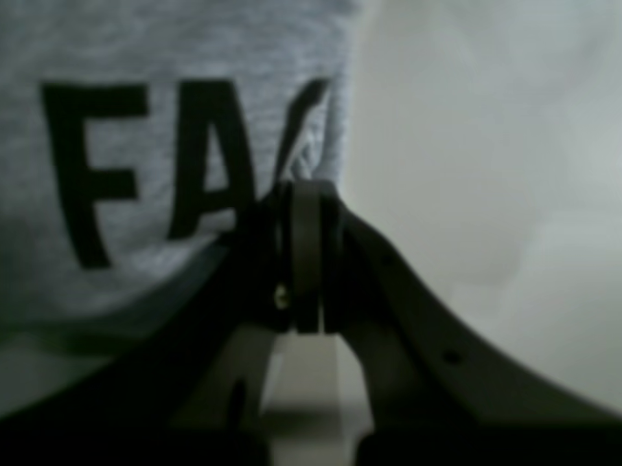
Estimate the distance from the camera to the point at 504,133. 11.1 cm
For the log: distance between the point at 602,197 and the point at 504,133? 3.7 cm
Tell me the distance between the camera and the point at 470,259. 11.6 cm
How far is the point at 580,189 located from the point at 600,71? 3.7 cm
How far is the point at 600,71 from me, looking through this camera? 10.8 cm
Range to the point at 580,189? 11.0 cm
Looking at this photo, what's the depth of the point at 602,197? 11.0 cm
